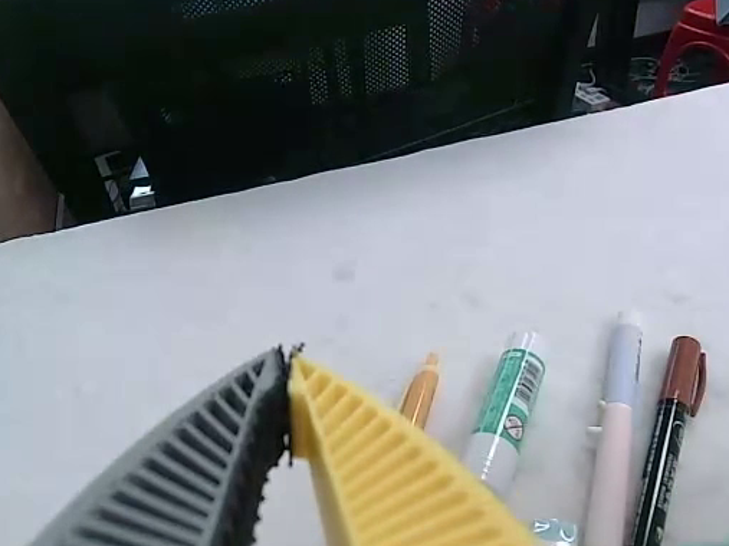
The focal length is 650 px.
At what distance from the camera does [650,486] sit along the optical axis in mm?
234

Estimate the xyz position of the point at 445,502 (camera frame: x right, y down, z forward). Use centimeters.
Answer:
(1.2, 3.3, 9.5)

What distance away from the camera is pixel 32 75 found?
122.3 centimetres

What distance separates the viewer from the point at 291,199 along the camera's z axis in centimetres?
43.2

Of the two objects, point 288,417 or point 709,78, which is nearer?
point 288,417

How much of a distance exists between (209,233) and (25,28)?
104.0 cm

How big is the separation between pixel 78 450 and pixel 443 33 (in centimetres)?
42.6

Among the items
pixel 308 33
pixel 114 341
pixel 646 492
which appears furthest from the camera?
pixel 308 33

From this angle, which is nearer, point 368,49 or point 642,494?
point 642,494

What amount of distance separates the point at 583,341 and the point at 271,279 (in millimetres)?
168

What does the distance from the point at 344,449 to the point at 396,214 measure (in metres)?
0.304

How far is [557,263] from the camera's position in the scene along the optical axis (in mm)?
349

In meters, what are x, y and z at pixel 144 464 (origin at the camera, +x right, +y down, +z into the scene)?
(-0.033, 0.029, 0.098)

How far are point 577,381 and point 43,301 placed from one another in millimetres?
295

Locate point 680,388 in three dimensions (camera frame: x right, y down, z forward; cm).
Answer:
(12.4, 4.5, 26.3)

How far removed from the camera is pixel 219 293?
36.2 cm

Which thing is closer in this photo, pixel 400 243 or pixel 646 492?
pixel 646 492

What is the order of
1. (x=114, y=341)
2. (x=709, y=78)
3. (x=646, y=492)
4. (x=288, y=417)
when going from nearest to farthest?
(x=288, y=417)
(x=646, y=492)
(x=114, y=341)
(x=709, y=78)

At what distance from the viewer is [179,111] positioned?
55.0 cm

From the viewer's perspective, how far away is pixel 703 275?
0.328 metres

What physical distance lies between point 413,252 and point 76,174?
46.41 inches

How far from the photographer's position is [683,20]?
72.08 inches

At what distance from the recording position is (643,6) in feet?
6.970
